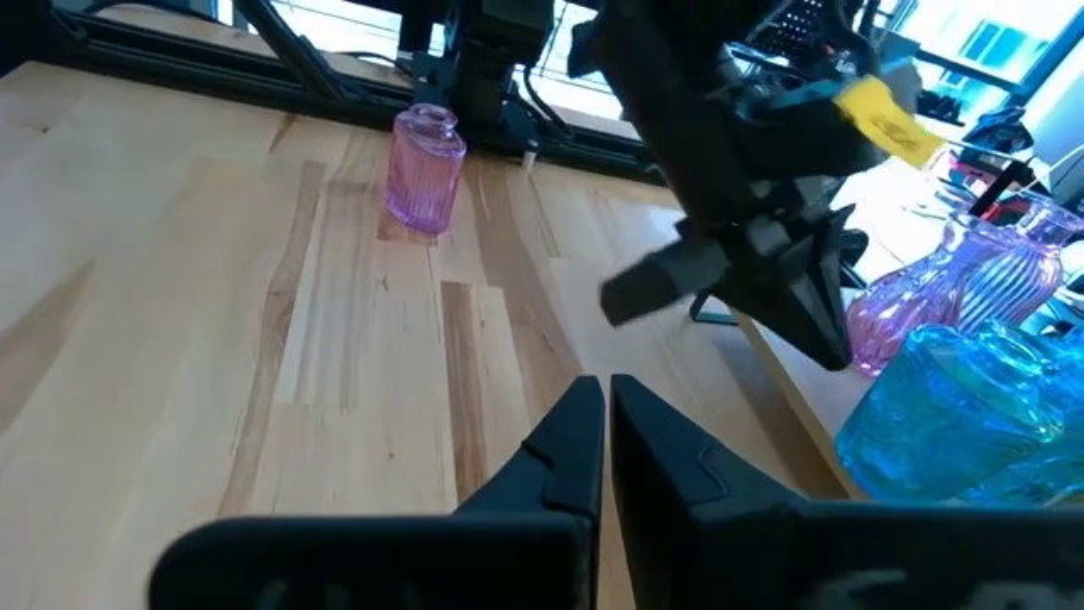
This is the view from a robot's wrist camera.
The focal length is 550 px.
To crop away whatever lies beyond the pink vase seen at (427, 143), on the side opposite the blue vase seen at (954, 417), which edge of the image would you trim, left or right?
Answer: Left.
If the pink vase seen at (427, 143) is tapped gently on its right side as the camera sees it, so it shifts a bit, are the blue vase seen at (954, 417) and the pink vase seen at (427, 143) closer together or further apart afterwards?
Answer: Further apart.
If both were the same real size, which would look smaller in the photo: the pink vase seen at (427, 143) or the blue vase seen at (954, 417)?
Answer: The pink vase.
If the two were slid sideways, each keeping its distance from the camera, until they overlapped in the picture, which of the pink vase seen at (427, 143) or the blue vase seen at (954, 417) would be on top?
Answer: The blue vase.
